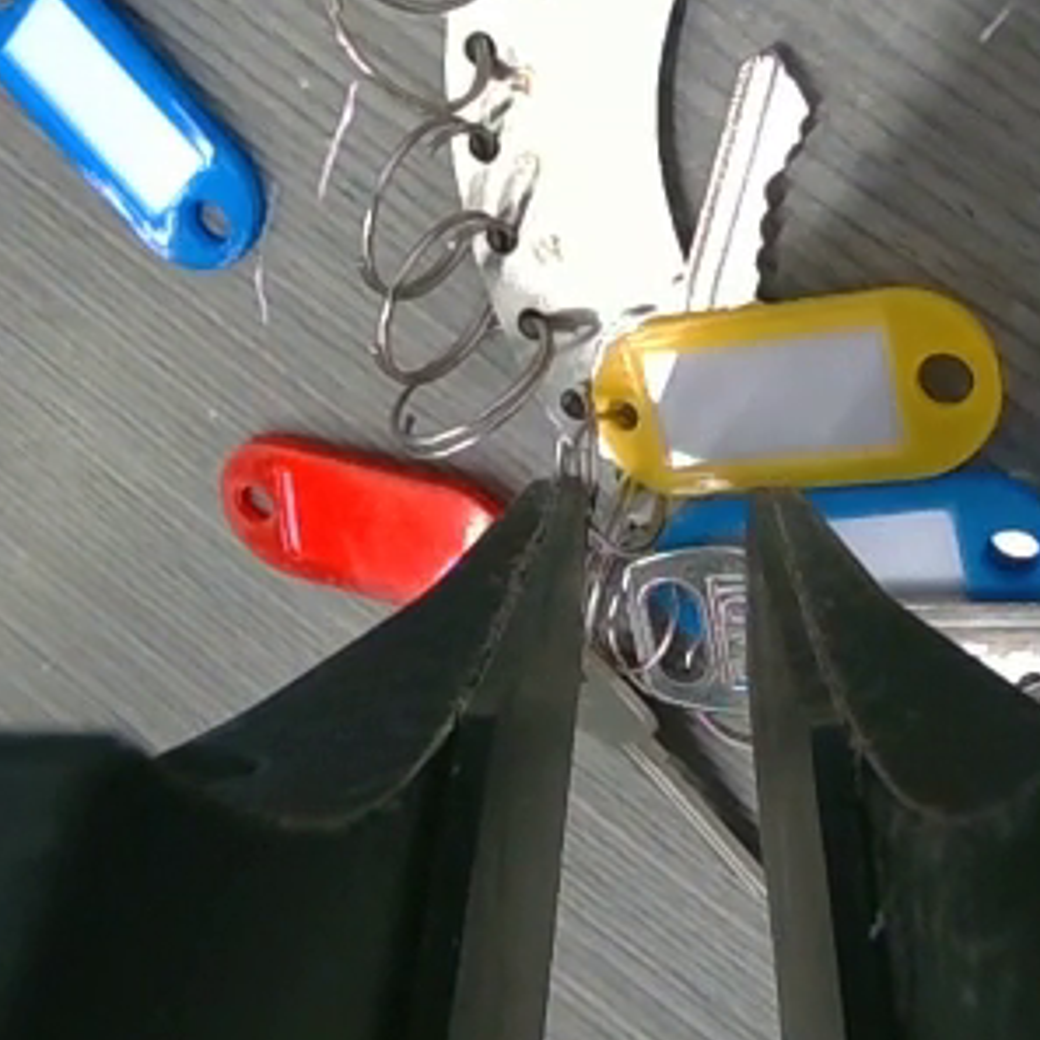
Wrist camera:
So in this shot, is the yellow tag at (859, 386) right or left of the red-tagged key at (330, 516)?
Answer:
Right
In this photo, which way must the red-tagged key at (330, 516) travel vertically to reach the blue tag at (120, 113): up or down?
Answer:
Up
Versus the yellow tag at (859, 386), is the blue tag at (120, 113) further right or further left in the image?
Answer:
Left
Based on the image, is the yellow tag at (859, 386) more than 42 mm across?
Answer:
No
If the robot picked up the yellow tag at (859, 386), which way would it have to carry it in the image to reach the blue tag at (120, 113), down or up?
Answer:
Up
